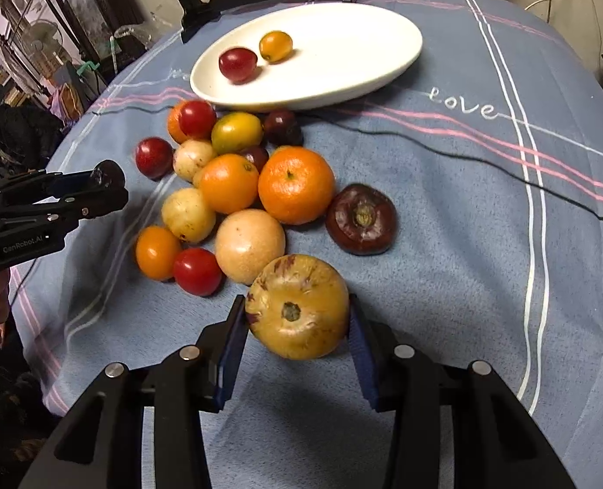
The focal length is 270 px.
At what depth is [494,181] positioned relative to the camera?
14.6 centimetres

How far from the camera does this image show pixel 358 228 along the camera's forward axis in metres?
0.144

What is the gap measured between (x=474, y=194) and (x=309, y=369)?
14.8 centimetres

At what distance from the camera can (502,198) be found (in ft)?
0.461

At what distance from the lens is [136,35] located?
2.358 feet

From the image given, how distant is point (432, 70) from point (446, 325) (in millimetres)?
238

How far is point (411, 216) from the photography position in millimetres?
152

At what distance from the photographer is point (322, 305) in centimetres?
10.1

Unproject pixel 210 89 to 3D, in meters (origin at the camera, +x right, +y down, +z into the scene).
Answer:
(-0.097, -0.163, 0.237)

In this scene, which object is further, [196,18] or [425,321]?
[196,18]

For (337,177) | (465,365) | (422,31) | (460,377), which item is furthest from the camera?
(422,31)

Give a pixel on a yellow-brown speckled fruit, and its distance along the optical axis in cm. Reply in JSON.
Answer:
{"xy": [298, 307], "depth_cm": 10.1}

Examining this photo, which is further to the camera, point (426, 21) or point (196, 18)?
point (196, 18)

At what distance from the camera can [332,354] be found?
0.433 feet

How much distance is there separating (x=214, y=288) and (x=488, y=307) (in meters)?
0.161

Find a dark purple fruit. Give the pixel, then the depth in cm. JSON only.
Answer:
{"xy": [362, 218], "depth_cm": 14.5}

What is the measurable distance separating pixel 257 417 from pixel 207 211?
13.1 cm

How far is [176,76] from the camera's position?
0.297 meters

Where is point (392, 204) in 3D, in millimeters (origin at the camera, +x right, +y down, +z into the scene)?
(52, -23, 147)
